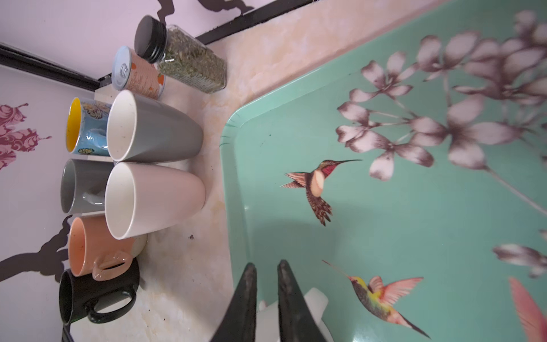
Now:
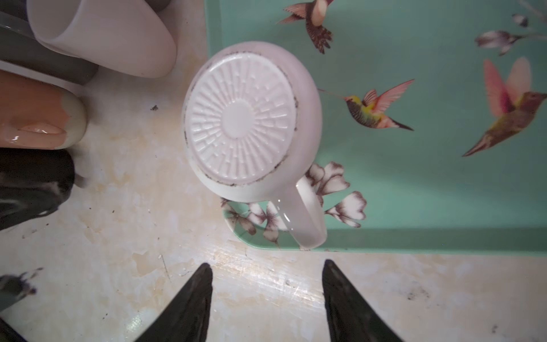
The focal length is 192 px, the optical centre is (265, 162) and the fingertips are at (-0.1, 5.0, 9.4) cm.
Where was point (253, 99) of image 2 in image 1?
out of view
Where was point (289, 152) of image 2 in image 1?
out of view
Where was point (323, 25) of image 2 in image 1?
[322, 197]
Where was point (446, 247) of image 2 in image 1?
out of view
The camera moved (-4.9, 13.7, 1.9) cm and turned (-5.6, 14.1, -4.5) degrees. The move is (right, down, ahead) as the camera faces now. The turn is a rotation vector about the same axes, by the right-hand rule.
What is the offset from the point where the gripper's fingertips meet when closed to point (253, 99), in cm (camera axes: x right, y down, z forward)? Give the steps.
Same point in image 1: out of view, so can't triangulate
Estimated depth: about 11.0 cm
Right of the camera: about -0.7 cm
Down from the camera: about -3.3 cm
From the fingertips = (right, down, depth) - fingertips = (-0.7, -3.3, 11.0) - (-0.1, 5.0, 9.4) = (-0.6, -8.3, 1.6) cm
Is that point where the fingertips would close? no
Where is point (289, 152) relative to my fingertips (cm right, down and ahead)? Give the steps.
Same point in image 1: out of view, so can't triangulate
Estimated depth: about 10.2 cm
Right of the camera = (x - centre x) * depth / focal length = (289 - 265) * 10.2 / 192 = 1.3 cm
Down from the camera = (y - centre y) * depth / focal length = (152 - 162) * 10.2 / 192 = -0.5 cm
From the fingertips = (right, down, depth) - fingertips = (1.3, -0.5, 10.2) - (-0.1, 5.0, 9.4) = (1.4, -5.5, 0.8) cm
Is that point where the fingertips would close? no
